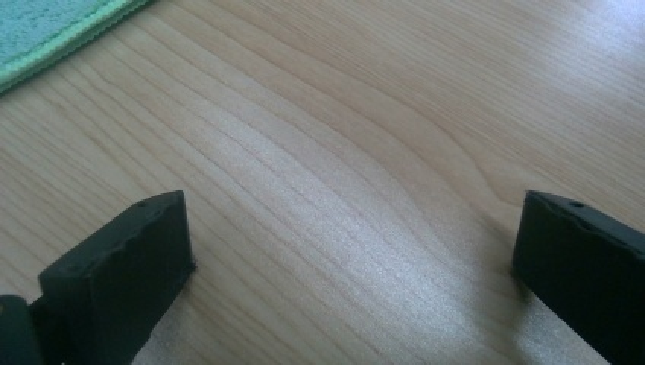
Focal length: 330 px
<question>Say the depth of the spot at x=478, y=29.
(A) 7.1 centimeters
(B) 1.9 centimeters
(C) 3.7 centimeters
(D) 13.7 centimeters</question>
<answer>(D)</answer>
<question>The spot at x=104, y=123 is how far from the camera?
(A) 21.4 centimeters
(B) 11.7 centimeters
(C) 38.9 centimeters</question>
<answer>(B)</answer>
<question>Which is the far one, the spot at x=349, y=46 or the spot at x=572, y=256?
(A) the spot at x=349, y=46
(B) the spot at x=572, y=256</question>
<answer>(A)</answer>
